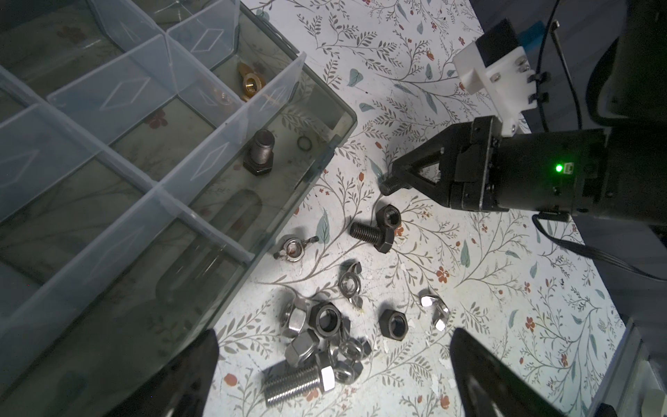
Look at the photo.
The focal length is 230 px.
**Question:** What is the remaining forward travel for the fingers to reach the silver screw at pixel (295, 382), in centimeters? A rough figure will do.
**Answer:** 3 centimeters

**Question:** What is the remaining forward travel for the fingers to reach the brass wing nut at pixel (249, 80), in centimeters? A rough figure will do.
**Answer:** 18 centimeters

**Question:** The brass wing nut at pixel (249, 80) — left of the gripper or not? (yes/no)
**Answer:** yes

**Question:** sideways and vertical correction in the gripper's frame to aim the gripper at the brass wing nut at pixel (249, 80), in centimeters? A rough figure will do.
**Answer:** left 8 centimeters / up 9 centimeters

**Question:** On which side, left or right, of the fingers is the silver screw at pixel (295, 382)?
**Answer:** left

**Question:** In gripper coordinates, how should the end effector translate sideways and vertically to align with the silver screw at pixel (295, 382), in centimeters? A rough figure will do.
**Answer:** left 3 centimeters / down 9 centimeters

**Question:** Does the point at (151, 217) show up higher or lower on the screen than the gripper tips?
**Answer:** higher

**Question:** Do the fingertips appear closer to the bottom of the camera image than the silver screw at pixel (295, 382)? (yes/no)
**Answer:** no

